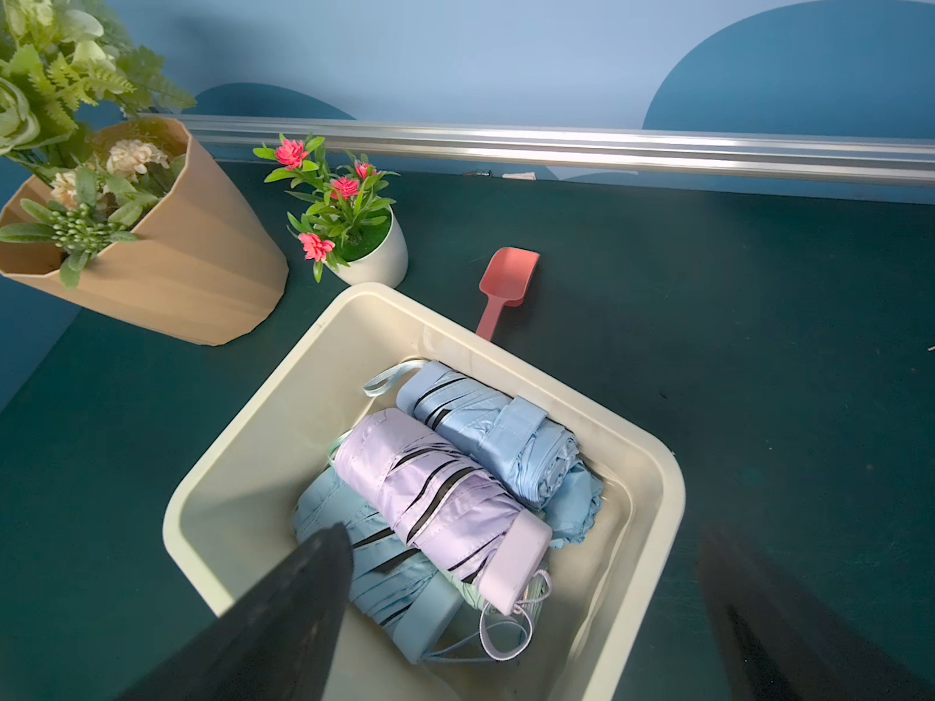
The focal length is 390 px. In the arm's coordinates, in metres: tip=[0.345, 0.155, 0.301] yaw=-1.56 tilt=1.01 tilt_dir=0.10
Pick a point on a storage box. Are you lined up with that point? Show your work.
Storage box: at (228, 519)
Where the gripper would land if lowered straight down: (573, 580)
Error right in the image ~ -0.252 m
Error up in the image ~ 0.034 m
Image right, in the arm's axes = (cos(yaw), sin(yaw)) = (cos(-1.56), sin(-1.56)) = (0.011, -1.000)
Image up, in the arm's axes = (-sin(yaw), cos(yaw)) = (1.000, 0.011)
Move = error right * image right + error up * image up = -0.252 * (0.011, -1.000) + 0.034 * (1.000, 0.011) = (0.031, 0.252) m
New position = tip + move = (0.345, 0.155) + (0.031, 0.252) = (0.376, 0.407) m
Length of the move = sqrt(0.031**2 + 0.252**2) = 0.254 m
Lined up (within 0.02 m)? 0.254 >= 0.02, so no
